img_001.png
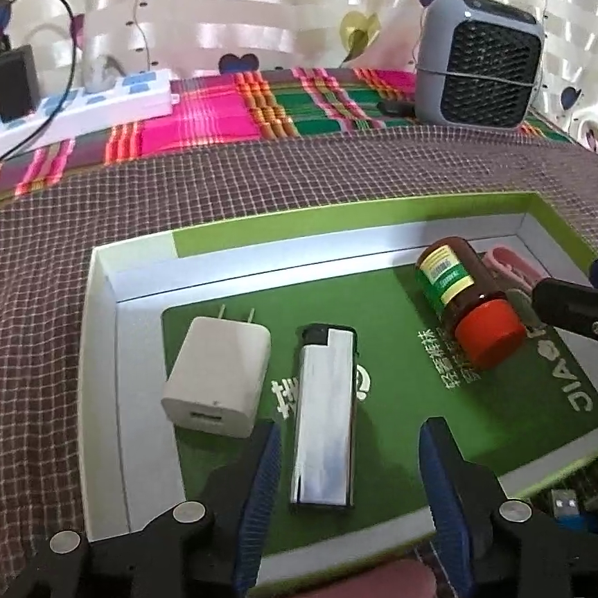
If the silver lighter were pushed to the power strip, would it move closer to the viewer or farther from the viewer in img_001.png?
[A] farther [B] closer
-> [A] farther
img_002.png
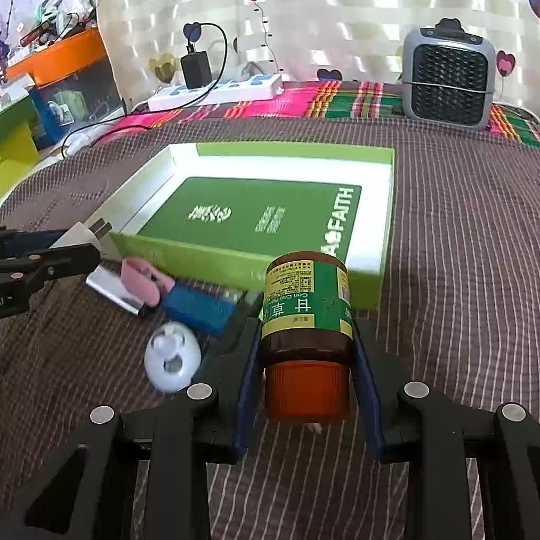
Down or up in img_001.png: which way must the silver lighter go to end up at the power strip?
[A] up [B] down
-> [A] up
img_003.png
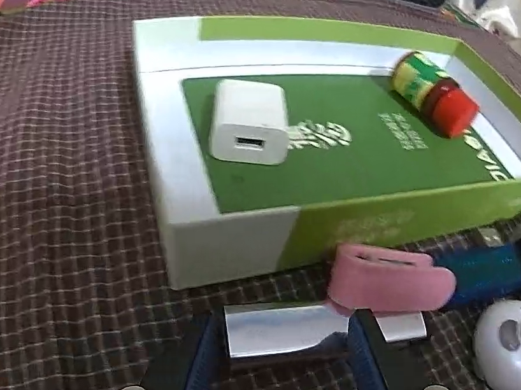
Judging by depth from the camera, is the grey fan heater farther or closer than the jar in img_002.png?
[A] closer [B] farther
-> [B] farther
